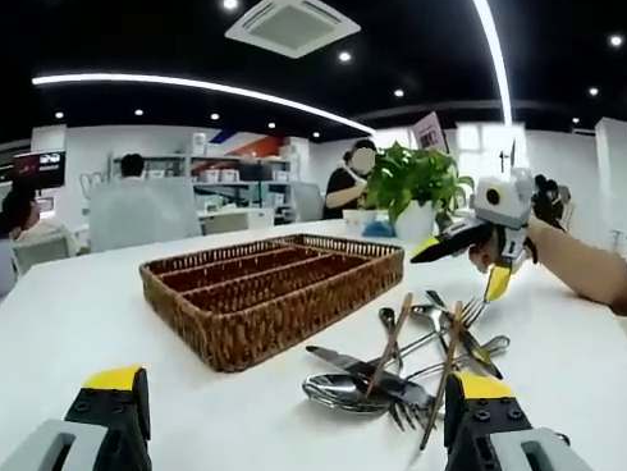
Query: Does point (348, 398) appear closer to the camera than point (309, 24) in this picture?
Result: Yep.
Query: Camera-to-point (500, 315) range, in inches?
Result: 10.2
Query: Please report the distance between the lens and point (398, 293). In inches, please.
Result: 14.0
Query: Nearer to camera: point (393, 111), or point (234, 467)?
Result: point (234, 467)
